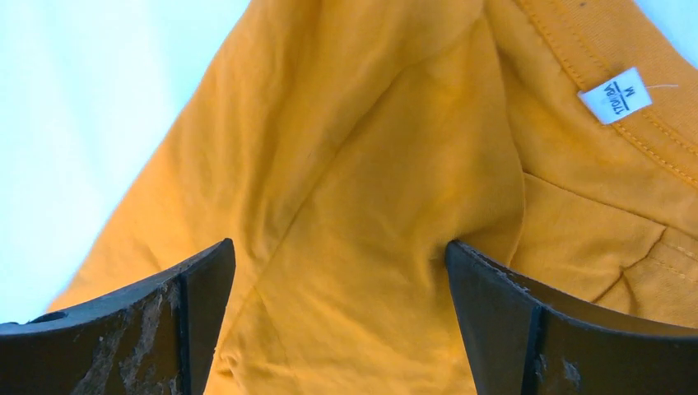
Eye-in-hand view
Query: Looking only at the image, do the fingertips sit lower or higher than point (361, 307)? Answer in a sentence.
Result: In the image, the fingertips appear higher than point (361, 307).
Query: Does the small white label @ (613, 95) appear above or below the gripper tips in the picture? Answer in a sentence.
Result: The small white label @ (613, 95) appears above the gripper tips in the picture.
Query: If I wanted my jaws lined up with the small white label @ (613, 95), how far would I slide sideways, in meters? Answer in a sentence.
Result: Relative to the jaws, the side-to-side position of the small white label @ (613, 95) is 0.092 meters to the right.
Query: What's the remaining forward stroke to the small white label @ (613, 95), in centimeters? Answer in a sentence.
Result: Depth-wise, along the approach, the small white label @ (613, 95) lies in front of the fingers by 2.2 centimeters.
